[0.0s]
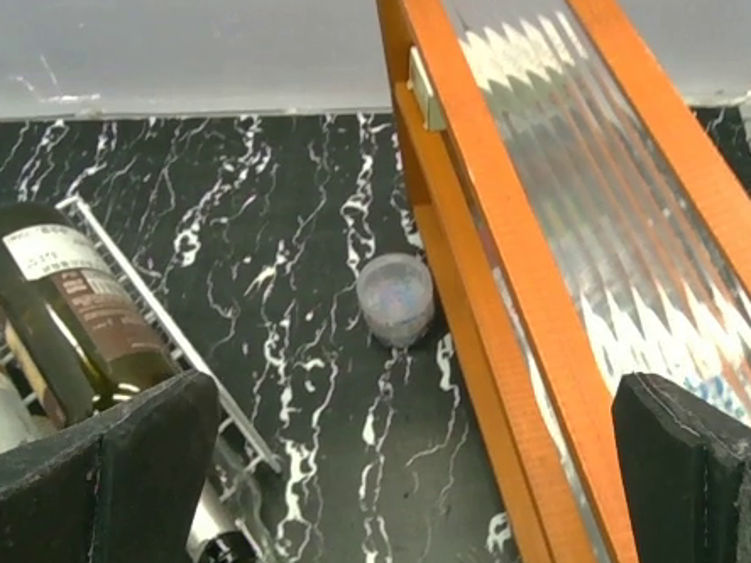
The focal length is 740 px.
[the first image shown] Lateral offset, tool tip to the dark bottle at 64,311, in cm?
21.7 cm left.
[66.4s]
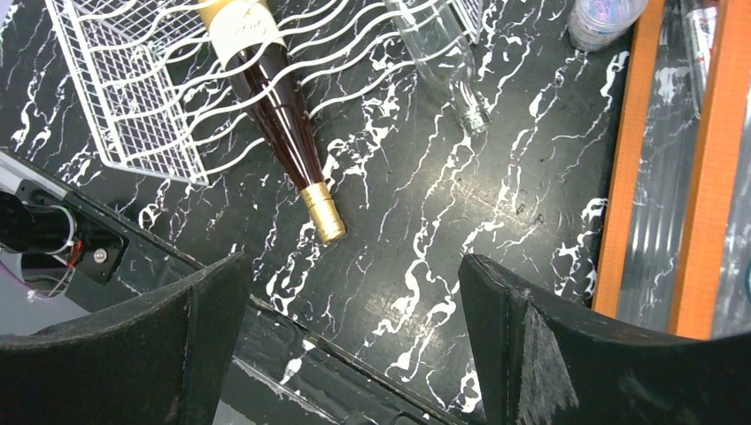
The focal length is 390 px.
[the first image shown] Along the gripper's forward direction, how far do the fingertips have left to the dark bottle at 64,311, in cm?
18.9 cm.
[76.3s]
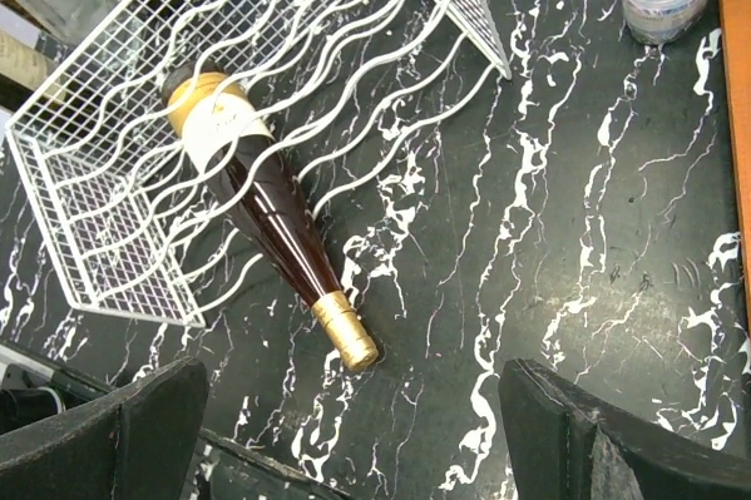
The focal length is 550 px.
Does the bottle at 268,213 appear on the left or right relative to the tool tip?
Left.
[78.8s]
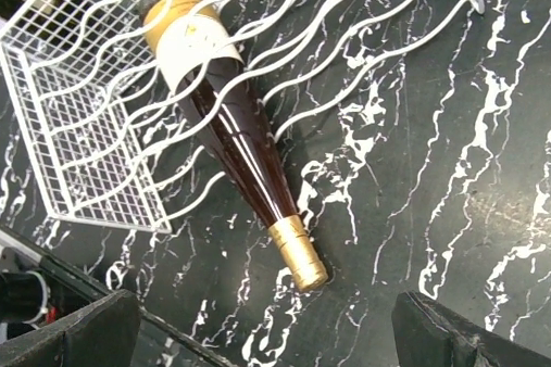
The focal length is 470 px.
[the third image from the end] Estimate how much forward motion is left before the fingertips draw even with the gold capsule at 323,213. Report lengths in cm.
18.4 cm.
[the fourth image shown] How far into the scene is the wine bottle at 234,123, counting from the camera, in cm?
41.7 cm.
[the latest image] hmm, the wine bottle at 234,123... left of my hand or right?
Left.
